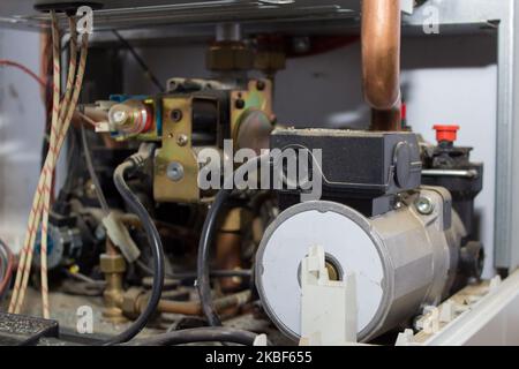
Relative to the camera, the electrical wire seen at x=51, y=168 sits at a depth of 82.0cm.
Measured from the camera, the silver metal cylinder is 69.4cm away.
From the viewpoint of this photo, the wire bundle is 81.5cm away.
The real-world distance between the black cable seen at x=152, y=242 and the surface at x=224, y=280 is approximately 17.6cm.
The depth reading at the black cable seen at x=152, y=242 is 80.8cm.
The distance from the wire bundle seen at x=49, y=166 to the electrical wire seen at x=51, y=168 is 0.5cm.
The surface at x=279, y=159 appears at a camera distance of 73.6cm.
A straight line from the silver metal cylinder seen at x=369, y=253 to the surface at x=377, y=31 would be 14.2cm long.
